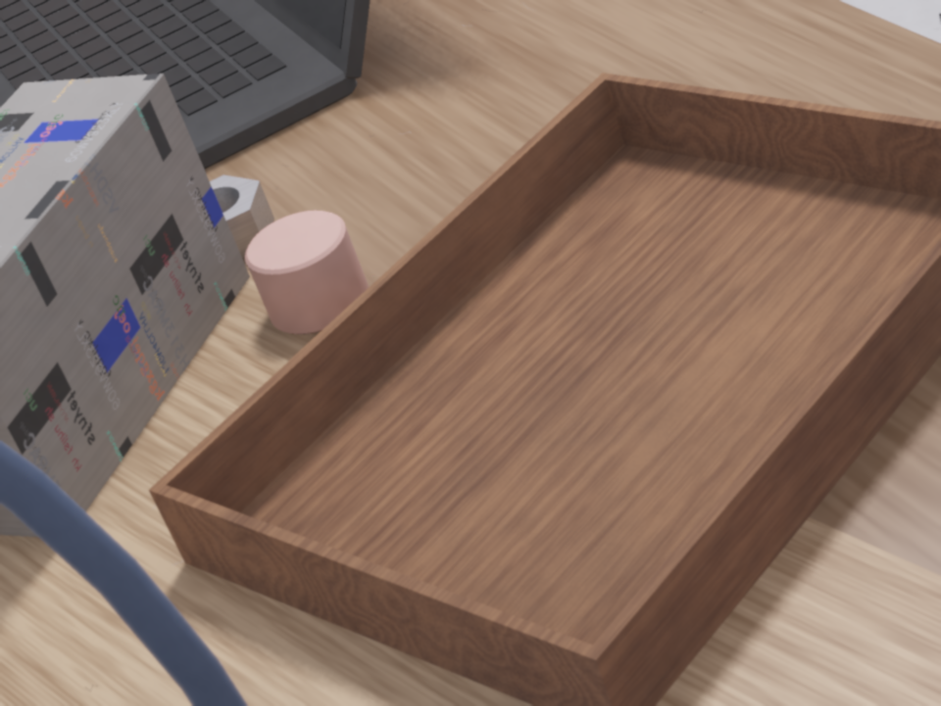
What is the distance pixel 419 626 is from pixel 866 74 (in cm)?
35.0

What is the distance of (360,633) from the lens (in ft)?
2.19

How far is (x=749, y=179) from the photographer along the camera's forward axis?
0.81m

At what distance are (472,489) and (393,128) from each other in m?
0.28

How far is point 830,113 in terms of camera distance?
0.77 m

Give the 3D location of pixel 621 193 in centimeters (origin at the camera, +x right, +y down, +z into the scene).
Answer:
(6.2, -6.5, 82.8)

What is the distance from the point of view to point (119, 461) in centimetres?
78.1

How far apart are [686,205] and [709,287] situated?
0.195 ft

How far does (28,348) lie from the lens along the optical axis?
0.73 metres

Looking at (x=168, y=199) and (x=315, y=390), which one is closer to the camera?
(x=315, y=390)

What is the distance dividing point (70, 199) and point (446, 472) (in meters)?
0.17

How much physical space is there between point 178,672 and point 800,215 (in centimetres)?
40.9

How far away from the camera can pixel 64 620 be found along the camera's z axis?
28.21 inches

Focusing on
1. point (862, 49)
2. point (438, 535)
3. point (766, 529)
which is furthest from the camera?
point (862, 49)

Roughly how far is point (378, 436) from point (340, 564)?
108mm

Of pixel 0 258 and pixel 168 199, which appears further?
pixel 168 199

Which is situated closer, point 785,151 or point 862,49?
point 785,151

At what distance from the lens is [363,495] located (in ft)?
2.36

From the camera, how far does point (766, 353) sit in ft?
2.36

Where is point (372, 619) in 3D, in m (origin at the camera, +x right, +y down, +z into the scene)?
(-0.031, 0.086, 0.653)

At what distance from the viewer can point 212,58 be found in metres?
1.02

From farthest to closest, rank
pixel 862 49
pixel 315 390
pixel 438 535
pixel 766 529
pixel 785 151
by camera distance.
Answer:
pixel 862 49, pixel 785 151, pixel 315 390, pixel 438 535, pixel 766 529

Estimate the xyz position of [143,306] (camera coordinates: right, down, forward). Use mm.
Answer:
(-128, -18, 795)
